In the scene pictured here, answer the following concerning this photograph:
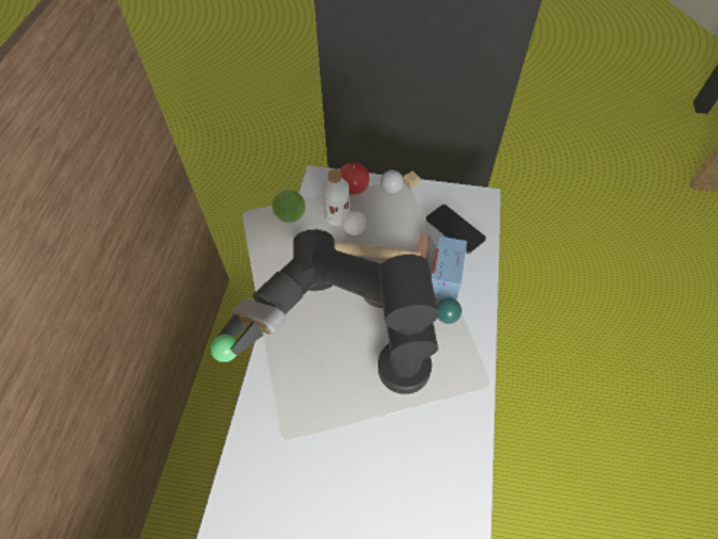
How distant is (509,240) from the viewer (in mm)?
2096

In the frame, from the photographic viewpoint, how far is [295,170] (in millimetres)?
2301

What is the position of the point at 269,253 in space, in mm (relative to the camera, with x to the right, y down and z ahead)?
(-206, -37, 1245)

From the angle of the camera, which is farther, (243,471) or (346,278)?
(243,471)

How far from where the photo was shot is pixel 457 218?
4.229 feet

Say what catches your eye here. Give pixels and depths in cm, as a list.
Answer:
- phone (455, 227): 127.5 cm
- box (448, 268): 113.4 cm
- bottle (336, 198): 120.2 cm

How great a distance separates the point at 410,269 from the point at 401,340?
14.3 cm

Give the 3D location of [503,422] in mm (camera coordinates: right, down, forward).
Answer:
(464, 488, 1712)

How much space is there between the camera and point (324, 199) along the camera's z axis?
4.022 ft

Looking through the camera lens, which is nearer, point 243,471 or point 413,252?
point 243,471

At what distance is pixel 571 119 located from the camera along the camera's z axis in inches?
96.92

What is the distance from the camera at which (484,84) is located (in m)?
1.389

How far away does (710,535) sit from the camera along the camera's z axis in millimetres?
1529

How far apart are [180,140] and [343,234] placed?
1446 mm

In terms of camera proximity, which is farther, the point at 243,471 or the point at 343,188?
the point at 343,188

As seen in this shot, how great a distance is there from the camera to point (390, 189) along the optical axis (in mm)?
1306

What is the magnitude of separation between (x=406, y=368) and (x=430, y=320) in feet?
0.716

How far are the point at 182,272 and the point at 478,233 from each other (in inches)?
34.22
